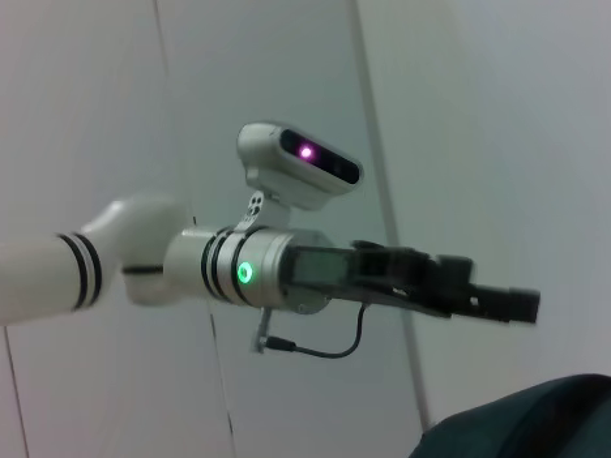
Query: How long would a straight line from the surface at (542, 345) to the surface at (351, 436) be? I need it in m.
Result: 0.55
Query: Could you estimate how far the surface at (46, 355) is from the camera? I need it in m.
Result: 1.38
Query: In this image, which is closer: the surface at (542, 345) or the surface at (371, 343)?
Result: surface at (542, 345)
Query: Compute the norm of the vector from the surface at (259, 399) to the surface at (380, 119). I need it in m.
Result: 0.53
